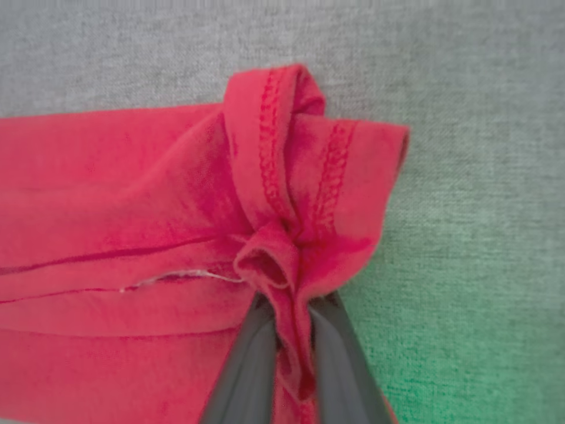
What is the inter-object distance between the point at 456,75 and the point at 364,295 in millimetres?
72

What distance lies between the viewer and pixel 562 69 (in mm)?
78

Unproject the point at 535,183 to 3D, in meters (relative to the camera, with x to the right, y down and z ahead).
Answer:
(0.072, -0.008, 0.079)

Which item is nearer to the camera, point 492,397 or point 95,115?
point 492,397

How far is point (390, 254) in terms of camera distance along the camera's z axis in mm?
88

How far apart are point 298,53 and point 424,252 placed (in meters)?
0.076

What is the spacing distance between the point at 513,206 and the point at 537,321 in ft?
0.110

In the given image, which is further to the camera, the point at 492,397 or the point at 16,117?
the point at 16,117

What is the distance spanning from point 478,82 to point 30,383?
199mm

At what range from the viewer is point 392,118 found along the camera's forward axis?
0.289 ft

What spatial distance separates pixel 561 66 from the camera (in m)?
0.078

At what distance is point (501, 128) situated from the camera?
81mm

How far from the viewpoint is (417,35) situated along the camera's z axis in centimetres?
8.7

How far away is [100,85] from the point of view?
0.113m

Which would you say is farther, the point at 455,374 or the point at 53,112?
the point at 53,112

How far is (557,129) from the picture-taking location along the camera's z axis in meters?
0.078

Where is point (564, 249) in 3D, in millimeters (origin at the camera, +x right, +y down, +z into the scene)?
(80, 11, 77)

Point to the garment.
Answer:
(90, 194)
